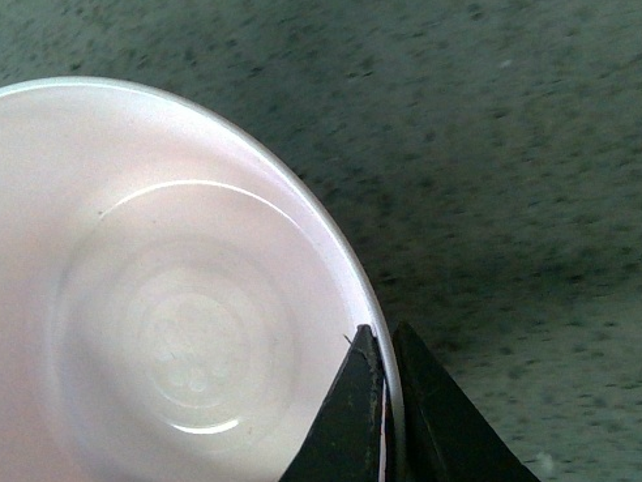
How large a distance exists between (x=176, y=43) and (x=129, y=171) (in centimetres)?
6.0

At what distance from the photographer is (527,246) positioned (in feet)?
0.444

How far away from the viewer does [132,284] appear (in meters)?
0.143

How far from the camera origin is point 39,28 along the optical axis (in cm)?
18.9

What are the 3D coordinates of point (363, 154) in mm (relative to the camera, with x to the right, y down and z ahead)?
(12, -25, 149)

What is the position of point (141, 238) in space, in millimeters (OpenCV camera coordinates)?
(-48, -1, 142)

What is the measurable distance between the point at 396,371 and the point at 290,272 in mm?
56

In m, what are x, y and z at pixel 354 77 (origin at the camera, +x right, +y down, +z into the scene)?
(0.010, -0.049, 0.153)

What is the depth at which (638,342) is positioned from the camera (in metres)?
0.126

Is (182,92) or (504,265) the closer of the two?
(504,265)

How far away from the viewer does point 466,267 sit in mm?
139

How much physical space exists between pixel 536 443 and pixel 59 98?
0.133 m

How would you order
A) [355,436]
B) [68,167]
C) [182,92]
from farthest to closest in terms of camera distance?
[182,92]
[68,167]
[355,436]

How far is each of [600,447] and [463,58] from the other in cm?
10.8

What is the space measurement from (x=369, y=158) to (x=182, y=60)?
0.238 ft

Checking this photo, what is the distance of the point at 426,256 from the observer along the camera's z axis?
5.60 inches

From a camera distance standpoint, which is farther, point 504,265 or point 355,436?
point 504,265

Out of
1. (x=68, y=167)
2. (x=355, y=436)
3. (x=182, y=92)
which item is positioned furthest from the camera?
(x=182, y=92)

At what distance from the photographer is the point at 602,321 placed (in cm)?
12.8

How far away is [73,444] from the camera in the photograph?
0.145 meters

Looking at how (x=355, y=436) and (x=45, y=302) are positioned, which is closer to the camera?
(x=355, y=436)

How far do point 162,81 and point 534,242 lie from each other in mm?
126

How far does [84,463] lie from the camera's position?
0.473 feet
